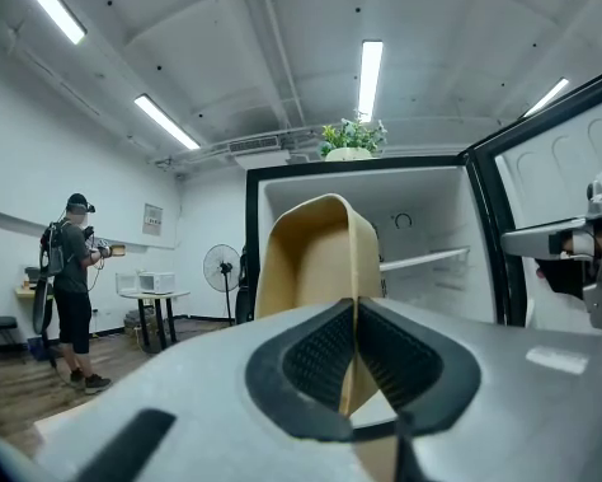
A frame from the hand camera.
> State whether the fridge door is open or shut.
Open
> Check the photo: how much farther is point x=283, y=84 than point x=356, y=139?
Point x=283, y=84 is 1.86 meters farther back.
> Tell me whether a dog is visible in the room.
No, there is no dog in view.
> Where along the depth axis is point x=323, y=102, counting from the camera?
Maybe 2.63 meters.
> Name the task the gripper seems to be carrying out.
Moving a tan container at the fridge
